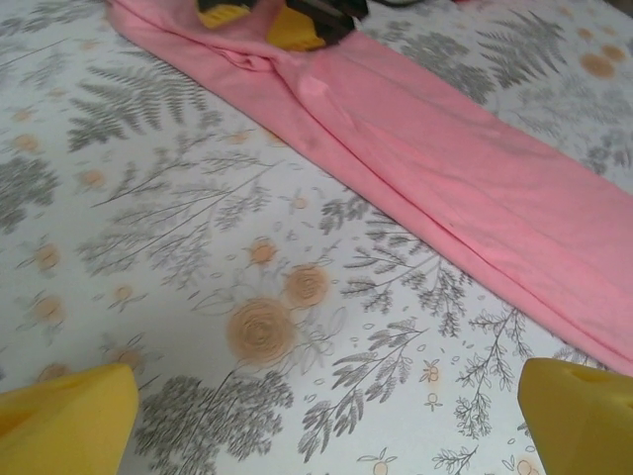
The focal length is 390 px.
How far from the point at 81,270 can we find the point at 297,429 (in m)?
0.17

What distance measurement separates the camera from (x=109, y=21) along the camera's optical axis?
0.35 m

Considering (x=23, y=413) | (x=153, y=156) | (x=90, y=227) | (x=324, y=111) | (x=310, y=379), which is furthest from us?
(x=324, y=111)

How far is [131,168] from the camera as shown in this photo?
11.00 inches

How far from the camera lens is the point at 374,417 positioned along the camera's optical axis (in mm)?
226

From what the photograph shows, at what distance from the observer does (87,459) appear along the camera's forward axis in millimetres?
77

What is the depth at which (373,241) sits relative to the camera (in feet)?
0.92

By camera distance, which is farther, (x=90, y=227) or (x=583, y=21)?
(x=583, y=21)

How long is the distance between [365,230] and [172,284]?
0.452ft

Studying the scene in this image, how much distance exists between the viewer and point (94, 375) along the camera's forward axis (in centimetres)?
8.3

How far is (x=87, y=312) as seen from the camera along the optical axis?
9.04 inches

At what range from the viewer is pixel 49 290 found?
0.762 ft

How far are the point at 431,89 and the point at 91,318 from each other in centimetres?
32.7

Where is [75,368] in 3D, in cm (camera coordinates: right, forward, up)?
(-13.8, 21.5, -7.3)

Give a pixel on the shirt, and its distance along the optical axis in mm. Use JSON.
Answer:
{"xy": [445, 168], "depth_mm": 319}

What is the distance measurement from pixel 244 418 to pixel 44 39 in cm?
35.1

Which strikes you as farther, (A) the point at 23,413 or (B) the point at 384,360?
(B) the point at 384,360

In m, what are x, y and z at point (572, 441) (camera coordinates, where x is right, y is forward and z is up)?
(0.050, 0.076, -0.040)
